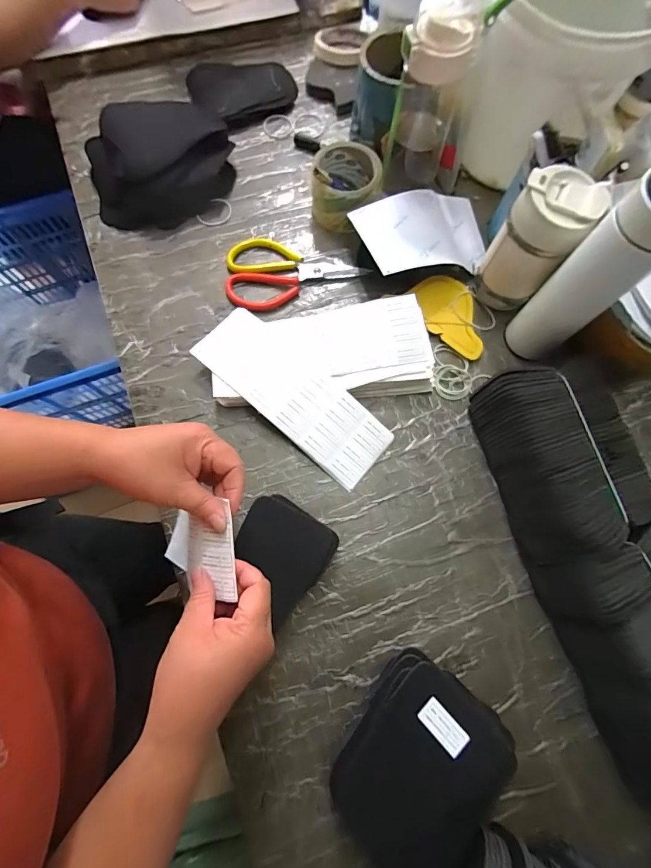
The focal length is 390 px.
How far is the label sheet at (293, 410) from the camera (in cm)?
47.1
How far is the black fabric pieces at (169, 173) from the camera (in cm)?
54.4
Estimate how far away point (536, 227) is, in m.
0.422
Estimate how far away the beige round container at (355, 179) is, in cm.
53.2
